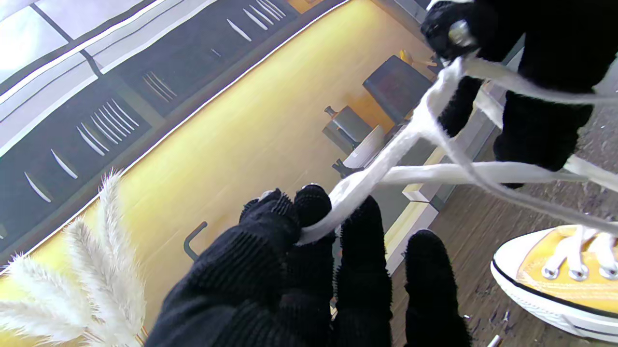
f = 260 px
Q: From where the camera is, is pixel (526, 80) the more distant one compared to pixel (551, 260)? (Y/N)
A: N.
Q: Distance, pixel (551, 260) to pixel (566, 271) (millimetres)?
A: About 12 mm apart.
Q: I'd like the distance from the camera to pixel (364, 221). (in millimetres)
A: Maybe 118 mm.
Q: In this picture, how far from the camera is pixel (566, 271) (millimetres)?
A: Roughly 166 mm from the viewpoint.
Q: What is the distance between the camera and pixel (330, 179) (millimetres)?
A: It's 592 mm away.
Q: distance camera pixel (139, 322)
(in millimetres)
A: I'd say 497 mm.
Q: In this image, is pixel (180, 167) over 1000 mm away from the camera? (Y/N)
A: N.
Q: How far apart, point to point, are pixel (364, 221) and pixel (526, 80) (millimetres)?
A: About 110 mm.
